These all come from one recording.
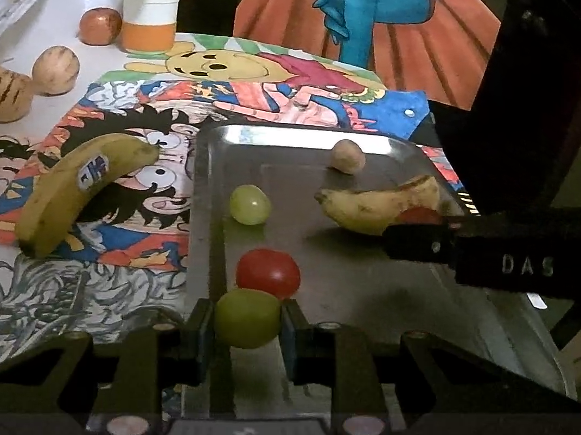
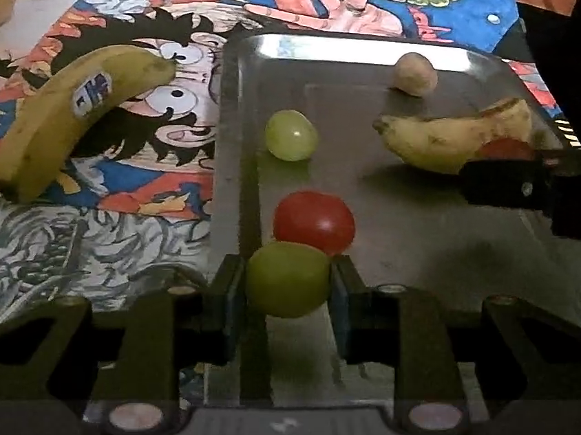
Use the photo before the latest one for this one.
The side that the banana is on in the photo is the left.
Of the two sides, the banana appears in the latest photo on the left.
